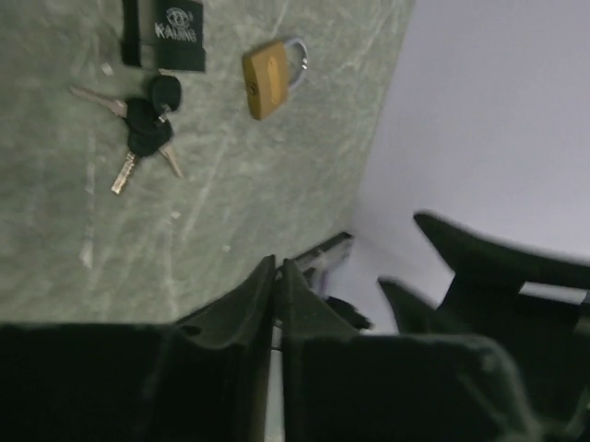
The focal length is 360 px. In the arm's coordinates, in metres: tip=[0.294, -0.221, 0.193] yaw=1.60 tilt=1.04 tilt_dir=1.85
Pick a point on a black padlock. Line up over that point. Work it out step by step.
Black padlock: pixel (162, 34)
Where the gripper would land: (38, 156)
Error right in the image ≈ 0.090 m
Error up in the image ≈ 0.057 m
Image right, in the arm's axes = (cos(yaw), sin(yaw)) = (cos(1.60), sin(1.60)) = (-0.029, 1.000)
Image up, in the arm's axes = (-sin(yaw), cos(yaw)) = (-1.000, -0.029)
Move = error right × image right + error up × image up = 0.090 × (-0.029, 1.000) + 0.057 × (-1.000, -0.029) = (-0.060, 0.088) m
Target = tip + move = (0.294, -0.221) + (-0.060, 0.088) = (0.234, -0.133) m
Distance to move = √((-0.060)² + 0.088²) = 0.107 m
Lined up already (within 0.02 m)? 0.107 ≥ 0.02, so no
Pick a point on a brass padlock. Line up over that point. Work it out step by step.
Brass padlock: pixel (269, 87)
Where the gripper would land: (38, 156)
Error right in the image ≈ 0.217 m
Error up in the image ≈ -0.011 m (as if seen from straight overhead; perspective puts the point's pixel above the landing spot)
Image right, in the arm's axes = (cos(yaw), sin(yaw)) = (cos(1.60), sin(1.60)) = (-0.029, 1.000)
Image up, in the arm's axes = (-sin(yaw), cos(yaw)) = (-1.000, -0.029)
Move = error right × image right + error up × image up = 0.217 × (-0.029, 1.000) + (-0.011) × (-1.000, -0.029) = (0.005, 0.217) m
Target = tip + move = (0.294, -0.221) + (0.005, 0.217) = (0.299, -0.004) m
Distance to move = √(0.005² + 0.217²) = 0.217 m
Lined up already (within 0.02 m)? 0.217 ≥ 0.02, so no
